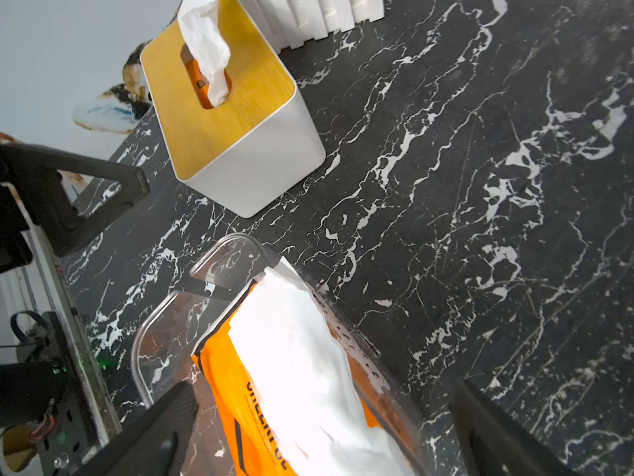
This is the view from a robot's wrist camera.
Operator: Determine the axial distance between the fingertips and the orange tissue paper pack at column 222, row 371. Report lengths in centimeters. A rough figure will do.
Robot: 7 cm.
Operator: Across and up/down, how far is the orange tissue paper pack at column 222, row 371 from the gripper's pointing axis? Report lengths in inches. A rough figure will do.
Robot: Left 3 in / down 3 in.
